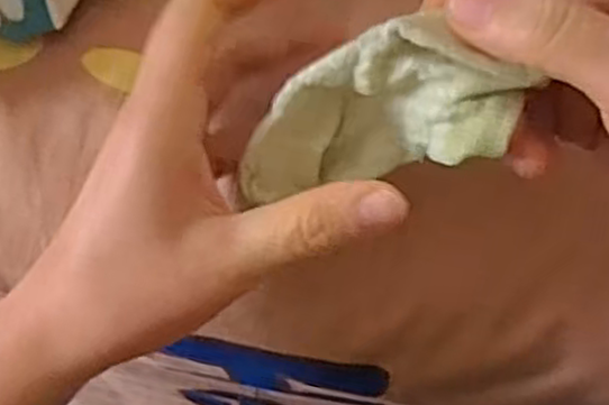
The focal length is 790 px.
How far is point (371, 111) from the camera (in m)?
0.226
